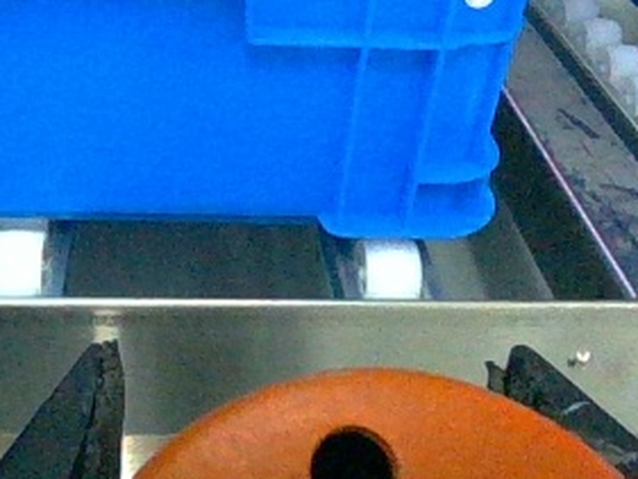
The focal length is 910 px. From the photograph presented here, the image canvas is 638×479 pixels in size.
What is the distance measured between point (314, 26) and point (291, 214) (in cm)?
7.8

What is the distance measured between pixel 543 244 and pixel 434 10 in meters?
0.119

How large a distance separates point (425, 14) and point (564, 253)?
0.115 m

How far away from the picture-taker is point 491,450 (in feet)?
0.225

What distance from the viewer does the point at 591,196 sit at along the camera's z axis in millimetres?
366

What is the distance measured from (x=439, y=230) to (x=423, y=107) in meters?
0.053

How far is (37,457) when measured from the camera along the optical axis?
0.256 ft

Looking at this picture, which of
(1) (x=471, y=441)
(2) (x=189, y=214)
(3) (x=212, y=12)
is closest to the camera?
(1) (x=471, y=441)

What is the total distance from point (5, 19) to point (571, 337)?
0.213m

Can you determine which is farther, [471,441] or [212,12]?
[212,12]

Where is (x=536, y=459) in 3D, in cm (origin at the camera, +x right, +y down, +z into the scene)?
(1.5, 1.6, 6.9)

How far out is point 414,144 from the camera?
330 millimetres

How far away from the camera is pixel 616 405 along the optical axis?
348 mm

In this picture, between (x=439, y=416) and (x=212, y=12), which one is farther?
(x=212, y=12)

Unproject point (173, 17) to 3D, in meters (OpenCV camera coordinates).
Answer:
(-0.046, -0.071, 0.284)

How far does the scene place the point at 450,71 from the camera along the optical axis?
0.317 m

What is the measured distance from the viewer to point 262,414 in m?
0.068

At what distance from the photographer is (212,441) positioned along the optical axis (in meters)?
0.067

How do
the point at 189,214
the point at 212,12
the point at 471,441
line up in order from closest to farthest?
the point at 471,441 < the point at 212,12 < the point at 189,214

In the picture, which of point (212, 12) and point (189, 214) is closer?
point (212, 12)

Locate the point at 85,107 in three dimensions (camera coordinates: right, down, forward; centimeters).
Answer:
(-7.9, -4.5, 30.1)

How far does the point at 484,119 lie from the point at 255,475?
285 millimetres

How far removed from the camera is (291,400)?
69 millimetres
